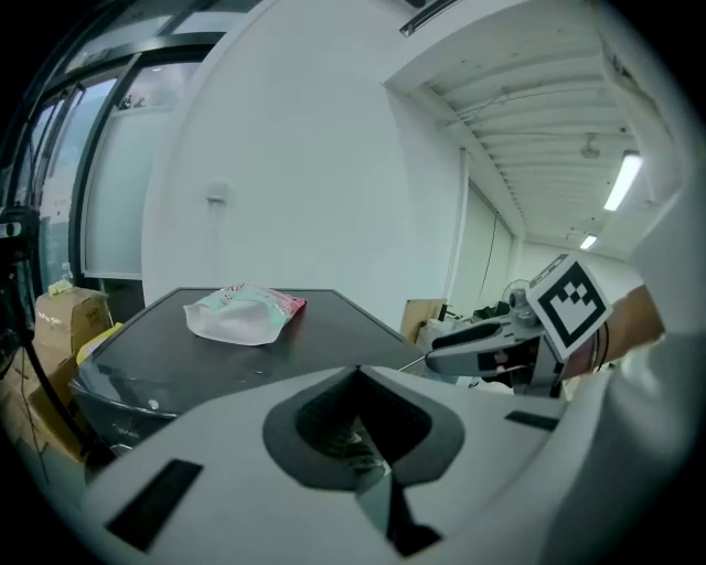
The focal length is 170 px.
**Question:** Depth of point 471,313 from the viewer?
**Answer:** About 95.5 inches

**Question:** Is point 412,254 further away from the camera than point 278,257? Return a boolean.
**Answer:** True

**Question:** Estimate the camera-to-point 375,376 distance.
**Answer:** About 3.5 inches

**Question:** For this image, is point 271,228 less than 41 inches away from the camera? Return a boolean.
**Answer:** True

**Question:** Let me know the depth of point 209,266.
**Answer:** About 25.9 inches

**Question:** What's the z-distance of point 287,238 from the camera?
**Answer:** About 32.1 inches

